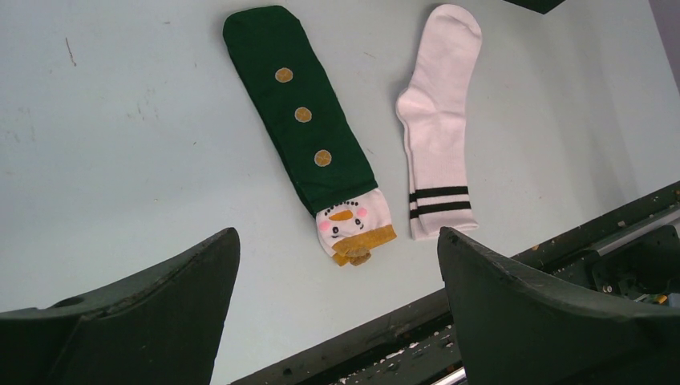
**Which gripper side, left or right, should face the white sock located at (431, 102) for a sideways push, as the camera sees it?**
Right.

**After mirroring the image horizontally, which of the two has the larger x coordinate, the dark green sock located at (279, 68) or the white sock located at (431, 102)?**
The dark green sock.

